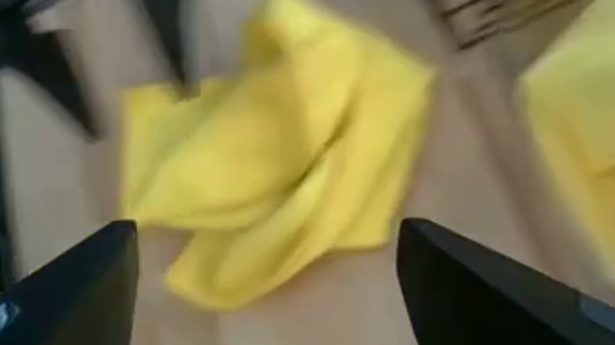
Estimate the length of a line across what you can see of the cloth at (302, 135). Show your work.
Actual span: about 17.5 cm
Endpoints: (172, 228), (411, 58)
Apparent span = sqrt((411 - 172)^2 + (228 - 58)^2) = 293 px
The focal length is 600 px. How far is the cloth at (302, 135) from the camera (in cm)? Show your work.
Depth = focal length * actual span / apparent span = 600 * 17.5 / 293 = 35.8 cm
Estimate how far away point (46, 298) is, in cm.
7.3
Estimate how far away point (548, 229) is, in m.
0.31
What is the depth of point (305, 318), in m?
0.34
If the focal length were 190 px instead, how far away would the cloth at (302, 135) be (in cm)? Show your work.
Depth = focal length * actual span / apparent span = 190 * 17.5 / 293 = 11.3 cm
